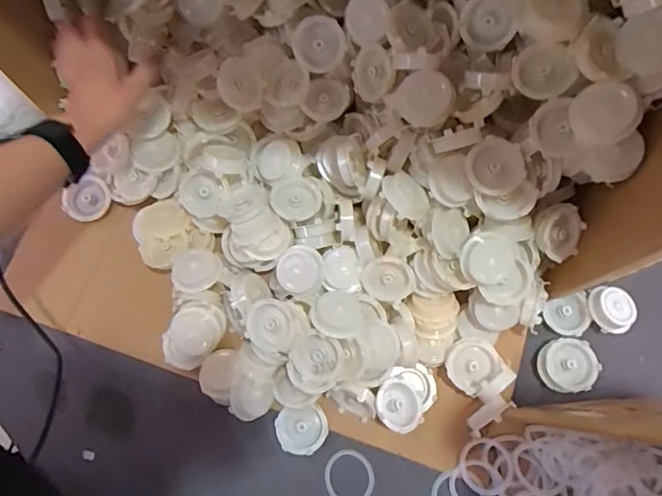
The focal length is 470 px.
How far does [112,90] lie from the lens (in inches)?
18.40

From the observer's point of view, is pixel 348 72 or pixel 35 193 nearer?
pixel 35 193

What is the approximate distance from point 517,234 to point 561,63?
0.173 m

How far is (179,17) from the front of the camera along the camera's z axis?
1.723 ft

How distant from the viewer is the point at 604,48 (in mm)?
430

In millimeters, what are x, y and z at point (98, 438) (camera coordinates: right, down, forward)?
(-278, 228, 567)

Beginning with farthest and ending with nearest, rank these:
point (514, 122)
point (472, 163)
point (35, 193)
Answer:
point (514, 122)
point (472, 163)
point (35, 193)

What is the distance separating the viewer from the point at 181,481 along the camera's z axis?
0.568 m

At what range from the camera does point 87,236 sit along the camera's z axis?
607 millimetres

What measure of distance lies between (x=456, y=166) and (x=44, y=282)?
20.01 inches

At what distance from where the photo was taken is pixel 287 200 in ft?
1.787

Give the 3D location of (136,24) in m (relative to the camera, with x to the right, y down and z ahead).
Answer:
(-0.211, -0.243, 0.514)

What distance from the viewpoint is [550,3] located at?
0.437 metres

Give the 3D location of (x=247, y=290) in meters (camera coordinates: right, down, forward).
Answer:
(-0.098, 0.050, 0.556)

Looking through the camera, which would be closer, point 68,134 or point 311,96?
point 68,134

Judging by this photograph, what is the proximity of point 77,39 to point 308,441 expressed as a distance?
48.8 centimetres

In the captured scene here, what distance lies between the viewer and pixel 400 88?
50.5cm

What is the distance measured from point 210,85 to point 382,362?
367 mm

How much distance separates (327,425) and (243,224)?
0.818ft

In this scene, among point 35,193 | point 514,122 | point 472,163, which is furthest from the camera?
point 514,122

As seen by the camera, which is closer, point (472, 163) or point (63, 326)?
point (472, 163)

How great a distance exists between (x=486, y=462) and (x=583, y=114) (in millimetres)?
381

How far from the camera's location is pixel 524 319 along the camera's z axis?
545mm
